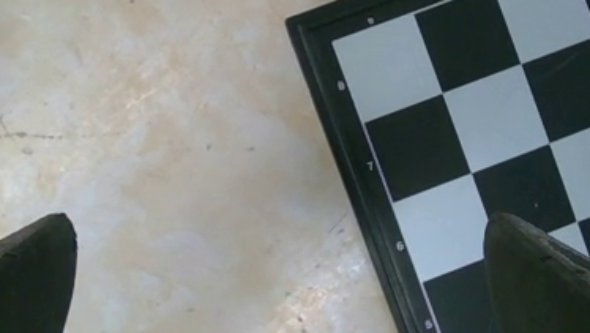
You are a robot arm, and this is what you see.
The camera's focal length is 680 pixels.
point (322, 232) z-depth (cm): 30.5
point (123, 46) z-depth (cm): 29.5
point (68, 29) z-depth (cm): 29.3
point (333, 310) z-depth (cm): 30.7
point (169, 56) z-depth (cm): 29.6
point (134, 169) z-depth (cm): 29.9
